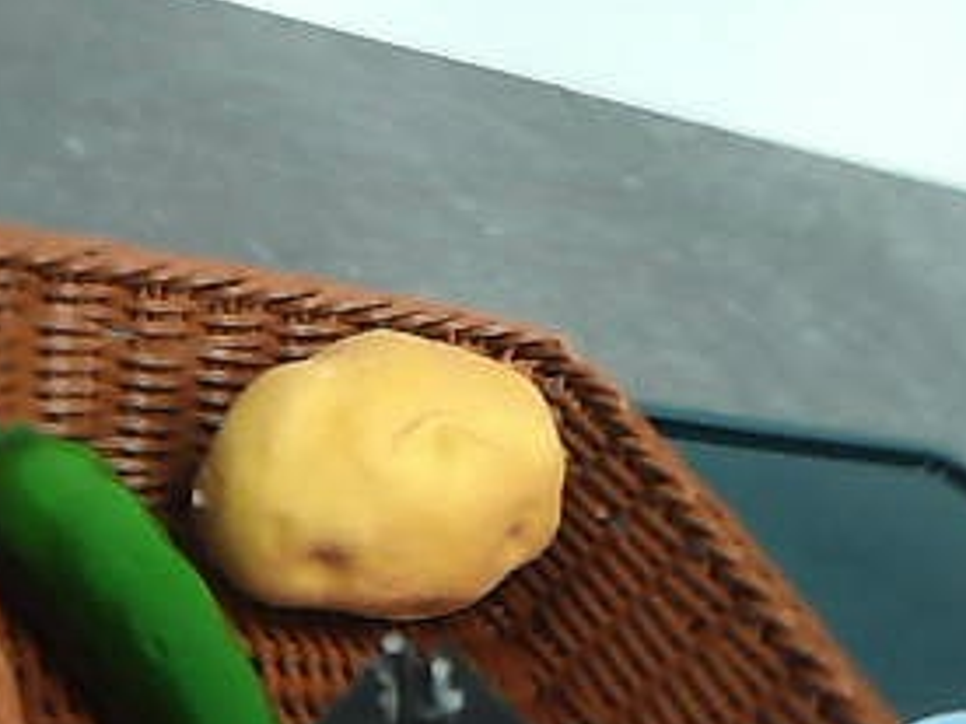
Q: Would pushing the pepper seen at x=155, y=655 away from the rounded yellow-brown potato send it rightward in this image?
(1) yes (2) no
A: 2
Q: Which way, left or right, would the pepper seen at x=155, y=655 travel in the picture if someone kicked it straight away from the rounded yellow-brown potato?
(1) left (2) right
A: 1
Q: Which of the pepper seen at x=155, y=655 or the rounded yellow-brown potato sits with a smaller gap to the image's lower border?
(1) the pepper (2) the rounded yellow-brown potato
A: 1
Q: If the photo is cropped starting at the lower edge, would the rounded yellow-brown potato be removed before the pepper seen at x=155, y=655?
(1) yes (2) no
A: 2
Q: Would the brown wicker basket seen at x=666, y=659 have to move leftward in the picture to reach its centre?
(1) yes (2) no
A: 1
